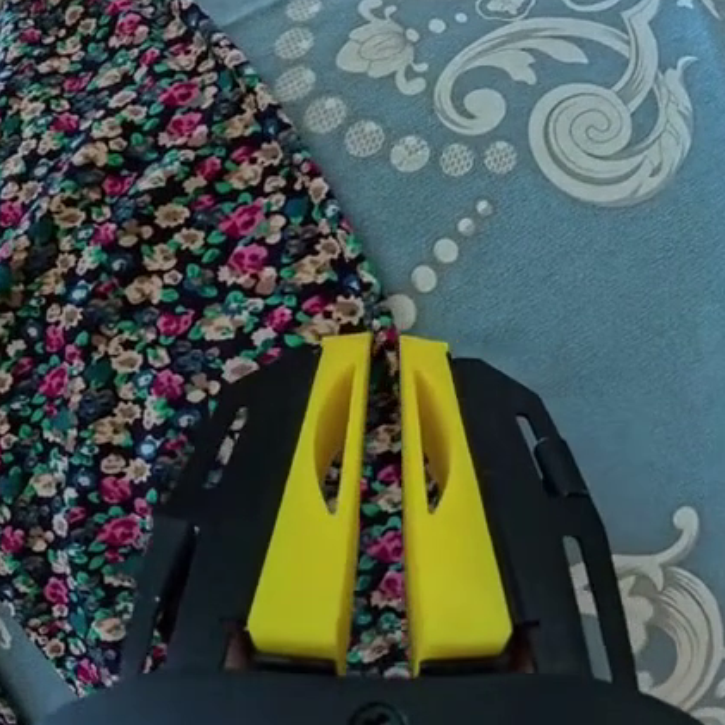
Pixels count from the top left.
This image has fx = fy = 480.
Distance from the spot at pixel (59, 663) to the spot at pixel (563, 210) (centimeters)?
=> 25.1
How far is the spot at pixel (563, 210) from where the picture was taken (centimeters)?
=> 14.8
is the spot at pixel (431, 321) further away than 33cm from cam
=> No
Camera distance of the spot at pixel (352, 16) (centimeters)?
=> 15.8
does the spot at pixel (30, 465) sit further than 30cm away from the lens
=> No
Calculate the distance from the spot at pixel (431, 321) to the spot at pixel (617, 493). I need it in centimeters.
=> 8.4
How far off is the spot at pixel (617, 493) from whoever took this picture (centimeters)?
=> 14.3
